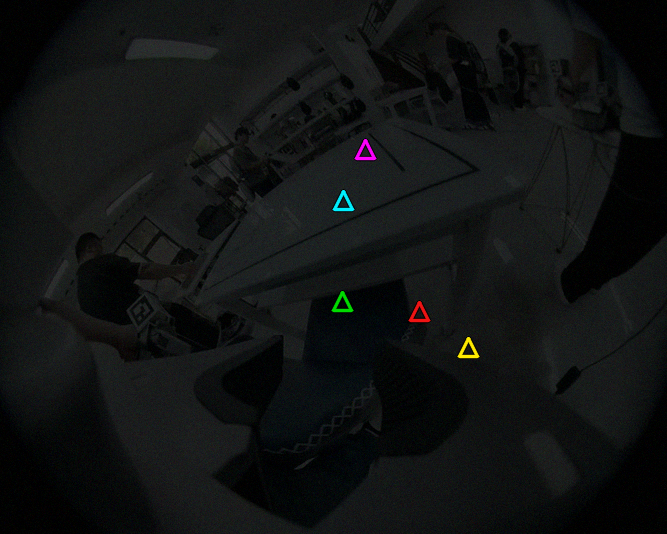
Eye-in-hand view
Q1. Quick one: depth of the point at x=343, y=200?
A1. 238 mm

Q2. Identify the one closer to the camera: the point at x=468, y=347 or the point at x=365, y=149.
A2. The point at x=365, y=149

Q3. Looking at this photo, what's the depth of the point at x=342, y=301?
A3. 569 mm

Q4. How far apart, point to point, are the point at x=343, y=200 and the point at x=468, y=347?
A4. 827 mm

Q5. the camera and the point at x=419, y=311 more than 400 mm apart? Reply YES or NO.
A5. YES

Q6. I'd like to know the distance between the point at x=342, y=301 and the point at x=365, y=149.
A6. 484 mm

